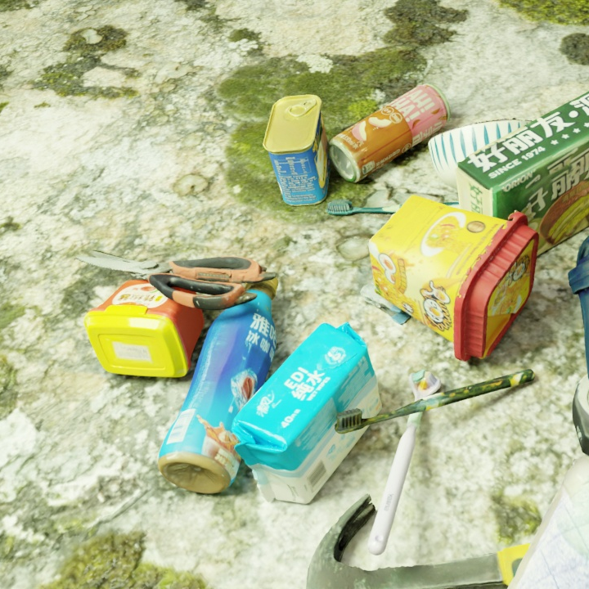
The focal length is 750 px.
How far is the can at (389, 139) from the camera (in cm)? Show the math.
Endpoints: (334, 166), (443, 97)
Physical span ~ 15.1 cm
Span in pixels = sqrt((443 - 334)**2 + (166 - 97)**2) = 129 px
Distance from the camera = focal length * physical span / span in pixels = 750 * 15.1 / 129 = 87.8 cm
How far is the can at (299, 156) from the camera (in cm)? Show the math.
Endpoints: (292, 96), (299, 205)
Physical span ~ 12.5 cm
Span in pixels = sqrt((299 - 292)**2 + (205 - 96)**2) = 109 px
Distance from the camera = focal length * physical span / span in pixels = 750 * 12.5 / 109 = 86.0 cm
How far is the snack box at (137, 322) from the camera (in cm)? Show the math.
Endpoints: (84, 323), (204, 323)
Physical span ~ 11.4 cm
Span in pixels = 204 - 84 = 120 px
Distance from the camera = focal length * physical span / span in pixels = 750 * 11.4 / 120 = 71.2 cm
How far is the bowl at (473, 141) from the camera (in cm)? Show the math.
Endpoints: (445, 183), (517, 119)
Physical span ~ 10.2 cm
Span in pixels = sqrt((517 - 445)**2 + (183 - 119)**2) = 96 px
Distance from the camera = focal length * physical span / span in pixels = 750 * 10.2 / 96 = 79.7 cm
